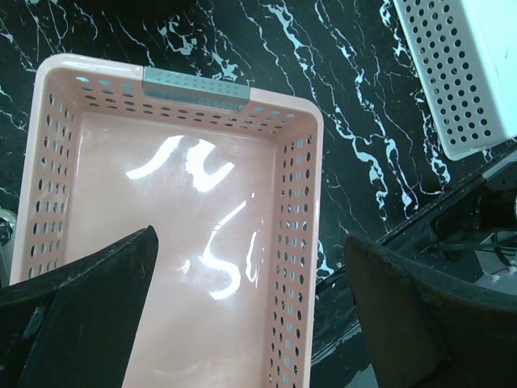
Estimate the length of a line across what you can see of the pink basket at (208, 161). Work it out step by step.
True size ~ 20.9 cm
Opposite edges: (18, 210), (316, 247)
Size in the image = sqrt((316 - 18)**2 + (247 - 210)**2) = 300 px
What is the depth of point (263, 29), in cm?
38.0
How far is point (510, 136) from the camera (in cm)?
37.8
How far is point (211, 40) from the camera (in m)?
0.361
